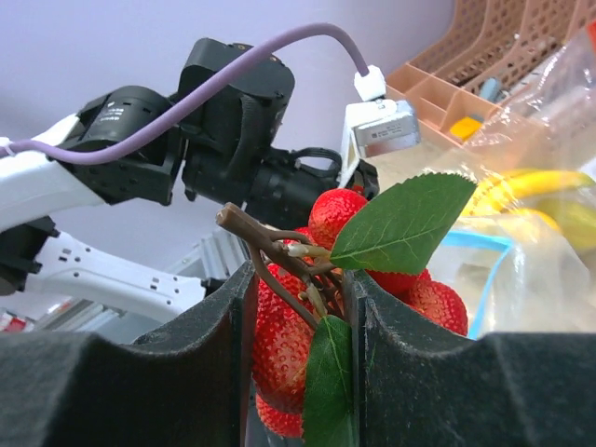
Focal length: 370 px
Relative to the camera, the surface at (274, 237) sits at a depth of 13.0 centimeters.
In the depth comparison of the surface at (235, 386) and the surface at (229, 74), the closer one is the surface at (235, 386).
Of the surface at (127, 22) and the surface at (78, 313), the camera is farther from the surface at (78, 313).
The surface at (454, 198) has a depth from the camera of 13.3 centimeters.
